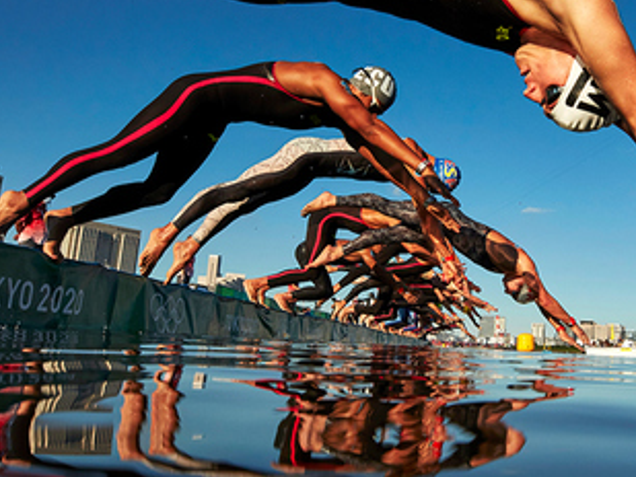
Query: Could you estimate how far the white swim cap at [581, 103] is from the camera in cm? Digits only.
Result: 129
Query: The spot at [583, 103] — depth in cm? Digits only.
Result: 129
